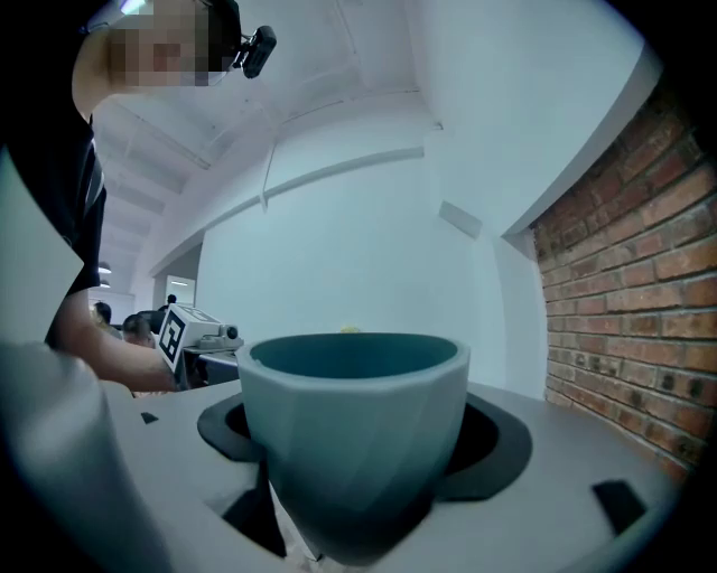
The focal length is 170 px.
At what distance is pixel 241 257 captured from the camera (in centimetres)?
120.8

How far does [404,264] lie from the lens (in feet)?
2.794

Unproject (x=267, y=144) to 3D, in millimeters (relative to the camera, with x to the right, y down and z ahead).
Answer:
(-974, -1515, 1338)

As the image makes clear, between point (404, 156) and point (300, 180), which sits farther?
point (300, 180)

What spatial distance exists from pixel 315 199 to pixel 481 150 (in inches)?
39.90

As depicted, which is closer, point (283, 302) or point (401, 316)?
point (401, 316)

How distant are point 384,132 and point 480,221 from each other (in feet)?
3.108

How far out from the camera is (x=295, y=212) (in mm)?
1111

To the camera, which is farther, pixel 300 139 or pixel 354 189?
pixel 300 139

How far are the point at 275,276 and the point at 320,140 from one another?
45.94 inches

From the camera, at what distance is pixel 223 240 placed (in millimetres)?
1334

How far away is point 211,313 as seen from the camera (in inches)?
48.98

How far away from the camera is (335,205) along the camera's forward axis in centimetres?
102.4

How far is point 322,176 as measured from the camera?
42.99 inches

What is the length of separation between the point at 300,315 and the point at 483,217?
108.5 centimetres

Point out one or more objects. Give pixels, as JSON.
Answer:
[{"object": "teal cup", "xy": [353, 438]}]

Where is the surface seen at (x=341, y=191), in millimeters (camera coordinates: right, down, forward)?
(-121, -638, 1030)

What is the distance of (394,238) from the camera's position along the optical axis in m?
0.886
